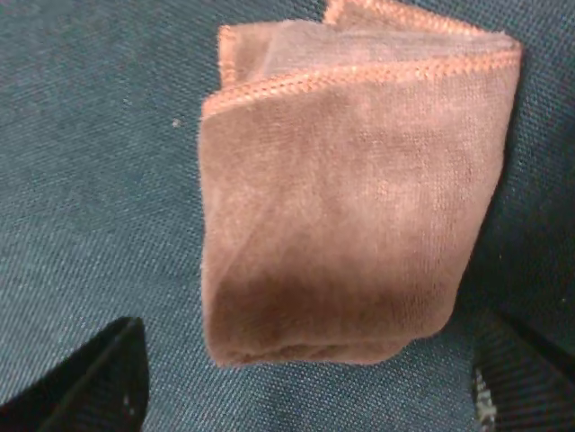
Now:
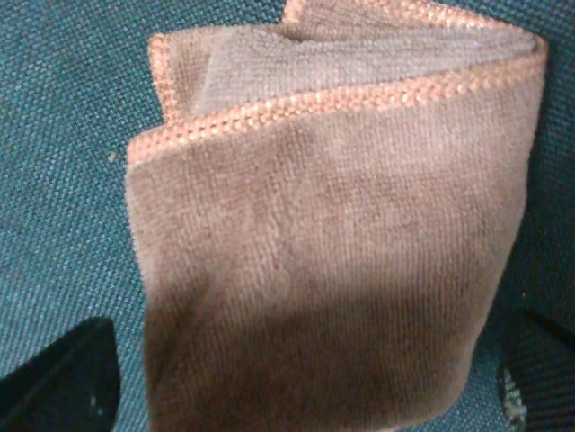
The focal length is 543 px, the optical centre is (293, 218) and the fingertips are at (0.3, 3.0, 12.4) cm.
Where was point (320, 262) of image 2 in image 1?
[346, 195]
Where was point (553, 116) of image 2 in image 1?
[527, 109]
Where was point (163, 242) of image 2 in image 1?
[228, 172]
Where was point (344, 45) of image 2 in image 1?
[374, 33]
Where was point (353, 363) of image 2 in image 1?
[364, 280]
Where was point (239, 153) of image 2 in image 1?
[291, 108]
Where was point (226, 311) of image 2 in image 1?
[274, 224]
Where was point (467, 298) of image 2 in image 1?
[455, 232]
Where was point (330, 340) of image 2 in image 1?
[347, 261]
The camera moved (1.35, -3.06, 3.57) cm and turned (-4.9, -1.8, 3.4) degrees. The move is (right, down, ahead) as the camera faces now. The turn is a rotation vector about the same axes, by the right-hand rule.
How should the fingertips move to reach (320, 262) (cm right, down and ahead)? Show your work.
Match in image 1: (346, 195)
Lens distortion: small
Corrected for the turn = (346, 195) rotated by (4.9, 1.8, -3.4) degrees = (361, 144)
Shift in y = 144 - 262 = -118 px
Pixels from centre = 144 - 218 = -74 px
Depth = (focal length × move down - pixels from centre × move ahead) / shift = (543 × (-3.06) - (-74) × 3.57) / (-118) = (-1661.58 - (-264.18)) / (-118) = -1397.4 / (-118) = 11.8 cm
Right of the camera = (x - centre x) × depth / focal length = (320 - 293) × 11.8 / 543 = 0.6 cm
Down from the camera = (y - centre y) × depth / focal length = (262 - 218) × 11.8 / 543 = 1.0 cm
From the fingertips = (right, down, depth) - fingertips = (0.6, 1.0, 11.8) - (0.3, 3.0, 12.4) = (0.3, -2.0, -0.6) cm
Between the fingers? no
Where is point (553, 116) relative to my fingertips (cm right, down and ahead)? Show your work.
Match in image 1: (527, 109)
Lens distortion: small
Corrected for the turn = (527, 109) rotated by (4.9, 1.8, -3.4) degrees = (544, 43)
Shift in y = 43 - 116 = -73 px
Pixels from centre = 43 - 218 = -175 px
Depth = (focal length × move down - pixels from centre × move ahead) / shift = (543 × (-3.06) - (-175) × 3.57) / (-73) = (-1661.58 - (-624.75)) / (-73) = -1036.83 / (-73) = 14.2 cm
Right of the camera = (x - centre x) × depth / focal length = (553 - 293) × 14.2 / 543 = 6.8 cm
Down from the camera = (y - centre y) × depth / focal length = (116 - 218) × 14.2 / 543 = -2.7 cm
From the fingertips = (right, down, depth) - fingertips = (6.8, -2.7, 14.2) - (0.3, 3.0, 12.4) = (6.5, -5.7, 1.8) cm
Between the fingers? no
